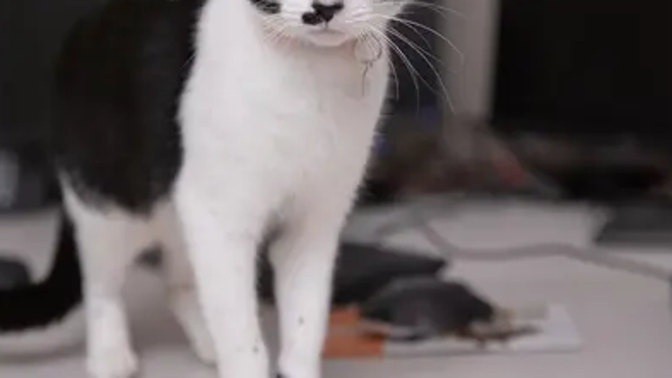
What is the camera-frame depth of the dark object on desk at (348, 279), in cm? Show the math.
Edges: (257, 264), (444, 264)
True size parallel to the image plane ≈ 20.4 cm
Size in pixels = 444 - 257 = 187 px
Focal length ≈ 1060 px
Depth = focal length * true size / size in pixels = 1060 * 20.4 / 187 = 115.6 cm
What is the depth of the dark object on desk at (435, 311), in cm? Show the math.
Edges: (360, 306), (493, 306)
True size parallel to the image plane ≈ 12.5 cm
Size in pixels = 493 - 360 = 133 px
Depth = focal length * true size / size in pixels = 1060 * 12.5 / 133 = 99.6 cm
